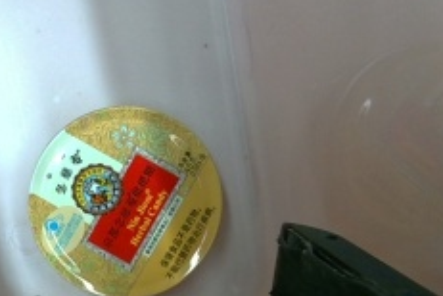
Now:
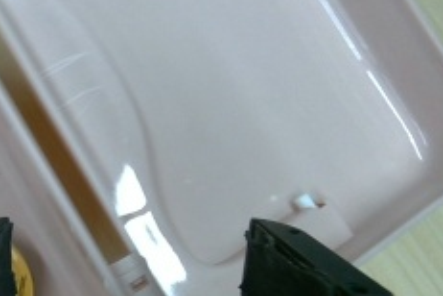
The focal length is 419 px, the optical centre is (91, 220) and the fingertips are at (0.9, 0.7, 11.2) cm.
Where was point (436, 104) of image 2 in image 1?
out of view
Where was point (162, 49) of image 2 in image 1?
out of view
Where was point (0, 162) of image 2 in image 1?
[215, 29]
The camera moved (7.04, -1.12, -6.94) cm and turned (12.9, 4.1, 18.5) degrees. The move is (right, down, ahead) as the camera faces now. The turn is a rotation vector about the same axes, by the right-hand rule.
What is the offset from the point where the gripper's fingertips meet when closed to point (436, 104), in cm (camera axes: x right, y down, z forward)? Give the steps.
Match in image 1: out of view, so can't triangulate
Estimated depth ≈ 17.4 cm
Right of the camera ≈ 14.5 cm
Down from the camera ≈ -4.9 cm
From the fingertips = (right, down, depth) - fingertips = (14.5, -4.9, 17.4) - (0.9, 0.7, 11.2) = (13.6, -5.6, 6.2) cm
Between the fingers? no
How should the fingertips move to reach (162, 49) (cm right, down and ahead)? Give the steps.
Match in image 1: out of view, so can't triangulate
Estimated depth ≈ 16.8 cm
Right of the camera = (x - centre x) * depth / focal length = (162 - 91) * 16.8 / 419 = 2.8 cm
Down from the camera = (y - centre y) * depth / focal length = (49 - 220) * 16.8 / 419 = -6.9 cm
From the fingertips = (right, down, depth) - fingertips = (2.8, -6.9, 16.8) - (0.9, 0.7, 11.2) = (1.9, -7.6, 5.6) cm
Between the fingers? no
